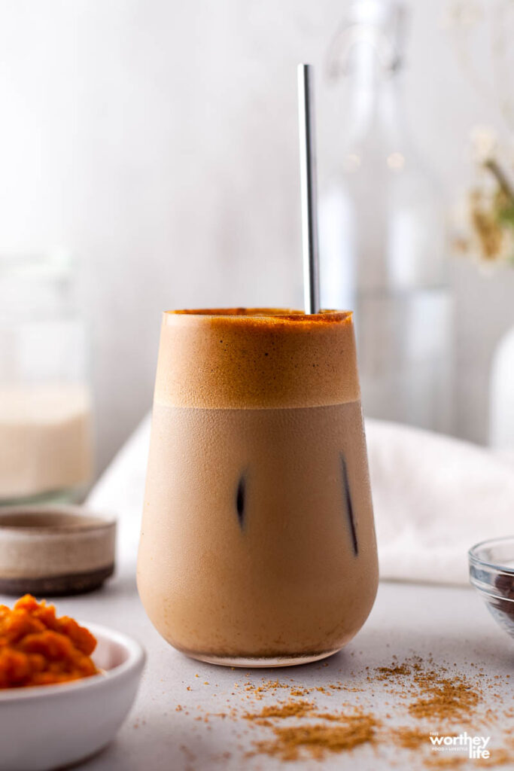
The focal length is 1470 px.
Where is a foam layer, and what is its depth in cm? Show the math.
Pixel: (257, 359)
Edge pixels: (158, 361), (355, 358)
Size in pixels = √((355 - 158)² + (361 - 358)²) = 197 px
True size ≈ 6.8 cm
Distance = focal length × true size / size in pixels = 1470 × 6.8 / 197 = 50.7 cm
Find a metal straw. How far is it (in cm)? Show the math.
Pixel: (308, 187)
Edge pixels: (305, 64), (312, 312)
Size in pixels = √((312 - 305)² + (312 - 64)²) = 248 px
True size ≈ 8.8 cm
Distance = focal length × true size / size in pixels = 1470 × 8.8 / 248 = 52.2 cm
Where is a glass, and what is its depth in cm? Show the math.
Pixel: (257, 487)
Edge pixels: (254, 312), (257, 663)
Size in pixels = √((257 - 254)² + (663 - 312)²) = 351 px
True size ≈ 12.2 cm
Distance = focal length × true size / size in pixels = 1470 × 12.2 / 351 = 51.1 cm
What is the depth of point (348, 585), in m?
0.515
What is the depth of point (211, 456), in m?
0.509
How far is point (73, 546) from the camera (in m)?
0.616
